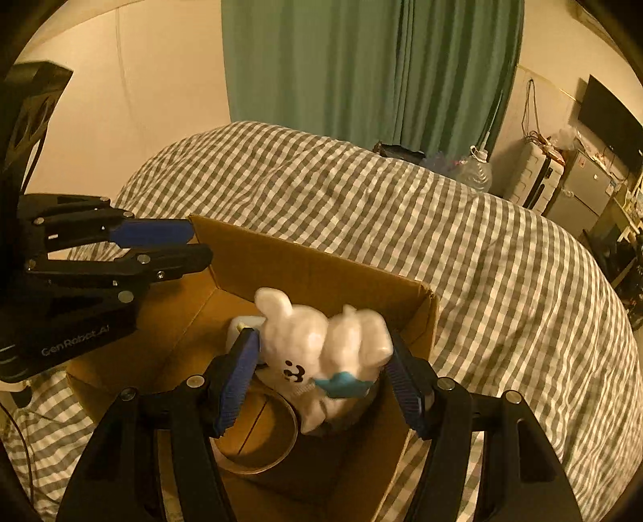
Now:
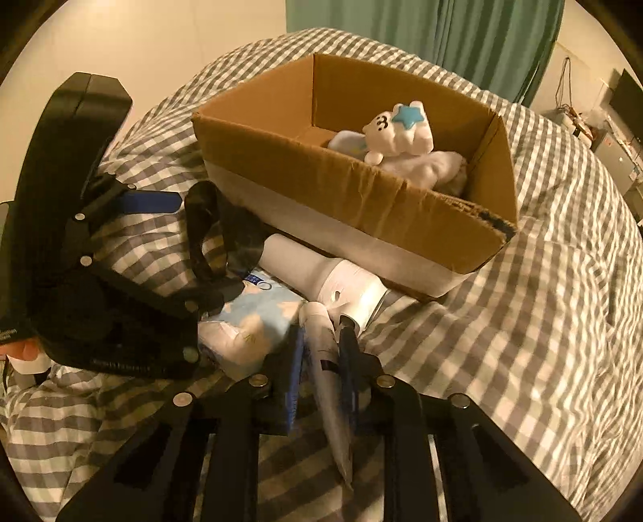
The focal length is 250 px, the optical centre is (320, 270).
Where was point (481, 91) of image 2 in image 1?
[433, 185]
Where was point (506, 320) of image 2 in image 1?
out of view
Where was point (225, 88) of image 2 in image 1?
hidden
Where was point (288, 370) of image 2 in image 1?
on the gripper
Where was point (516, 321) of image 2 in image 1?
out of view
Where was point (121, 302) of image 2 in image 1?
on the gripper
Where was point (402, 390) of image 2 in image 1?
on the gripper
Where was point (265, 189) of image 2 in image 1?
hidden
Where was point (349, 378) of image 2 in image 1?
on the gripper
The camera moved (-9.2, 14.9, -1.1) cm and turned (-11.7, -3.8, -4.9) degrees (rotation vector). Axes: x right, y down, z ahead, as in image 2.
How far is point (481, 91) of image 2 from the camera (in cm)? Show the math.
In image 1: (433, 185)
Lens distortion: too large to triangulate
Estimated depth ≈ 27.2 cm
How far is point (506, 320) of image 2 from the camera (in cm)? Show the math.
In image 1: out of view, so can't triangulate
Estimated depth ≈ 12.5 cm
